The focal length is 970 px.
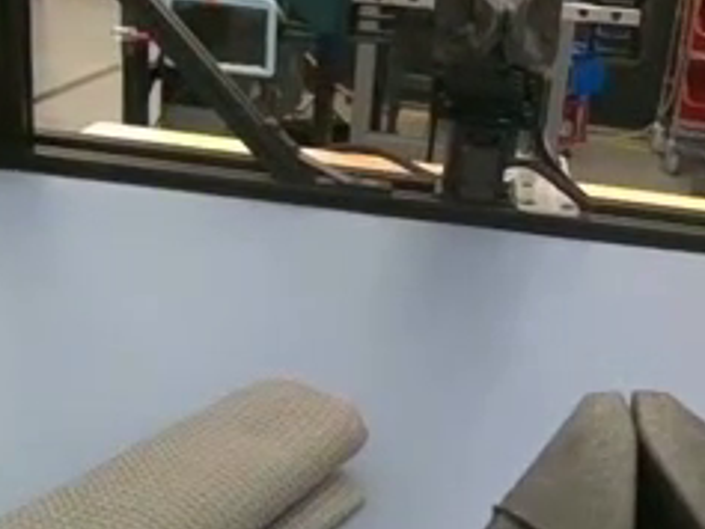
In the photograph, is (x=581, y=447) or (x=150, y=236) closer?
(x=581, y=447)

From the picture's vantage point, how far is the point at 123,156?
0.802 m

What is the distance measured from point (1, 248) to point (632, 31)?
41.2 centimetres

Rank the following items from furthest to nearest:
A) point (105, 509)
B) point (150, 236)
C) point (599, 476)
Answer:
point (150, 236), point (105, 509), point (599, 476)

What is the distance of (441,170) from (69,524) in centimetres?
55.0

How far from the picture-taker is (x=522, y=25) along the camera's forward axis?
1.744 feet

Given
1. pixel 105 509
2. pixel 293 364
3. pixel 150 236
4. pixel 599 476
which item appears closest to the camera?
pixel 599 476

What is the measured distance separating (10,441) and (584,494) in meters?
0.395

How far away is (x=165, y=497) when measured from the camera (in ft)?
1.126

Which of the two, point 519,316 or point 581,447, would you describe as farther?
point 519,316

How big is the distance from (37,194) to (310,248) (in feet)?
0.673

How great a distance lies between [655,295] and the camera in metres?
0.636

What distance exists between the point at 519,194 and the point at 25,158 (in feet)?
1.240

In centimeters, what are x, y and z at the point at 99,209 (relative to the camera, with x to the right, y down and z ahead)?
(-17.0, -3.8, 71.4)

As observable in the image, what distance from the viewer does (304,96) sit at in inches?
110.78

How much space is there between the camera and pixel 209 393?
0.479 metres

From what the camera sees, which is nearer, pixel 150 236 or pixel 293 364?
pixel 293 364

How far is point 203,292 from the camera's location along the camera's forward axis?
1.946 ft

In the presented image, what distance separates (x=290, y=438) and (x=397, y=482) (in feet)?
0.190

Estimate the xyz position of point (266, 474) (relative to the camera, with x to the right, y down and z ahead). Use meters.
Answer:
(-0.030, 0.078, 0.369)

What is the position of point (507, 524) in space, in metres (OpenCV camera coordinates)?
(0.012, 0.020, 0.072)

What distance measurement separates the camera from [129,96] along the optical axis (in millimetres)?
2835

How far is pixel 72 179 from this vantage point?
77.4 centimetres
